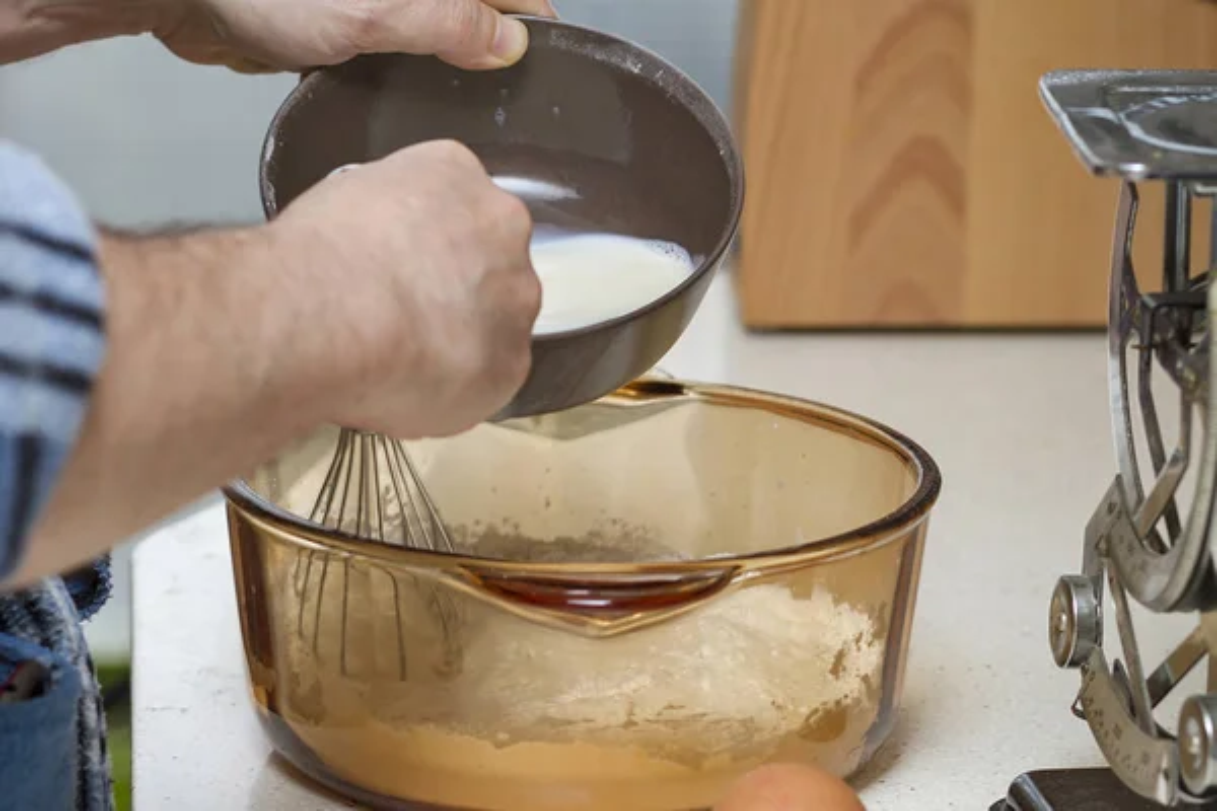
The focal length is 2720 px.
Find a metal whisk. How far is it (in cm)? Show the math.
Position in the image: (382, 518)
Edges: (372, 668), (374, 434)
Apparent size = sqrt((374 - 372)^2 + (668 - 434)^2) = 234 px
True size: about 8.4 cm
Depth = focal length * true size / apparent size = 2720 * 8.4 / 234 = 97.6 cm
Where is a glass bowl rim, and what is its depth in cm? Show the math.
Position in the image: (629, 568)
Edges: (234, 507), (934, 465)
Apparent size = sqrt((934 - 234)^2 + (507 - 465)^2) = 701 px
True size: about 23.1 cm
Depth = focal length * true size / apparent size = 2720 * 23.1 / 701 = 89.6 cm
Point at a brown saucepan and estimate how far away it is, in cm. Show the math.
Position in the image: (548, 157)
Edges: (309, 76), (731, 242)
Apparent size = sqrt((731 - 309)^2 + (242 - 76)^2) = 453 px
True size: about 15.7 cm
Depth = focal length * true size / apparent size = 2720 * 15.7 / 453 = 94.3 cm
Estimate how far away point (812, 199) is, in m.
1.414
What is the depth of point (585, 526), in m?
1.041
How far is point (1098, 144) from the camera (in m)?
0.774
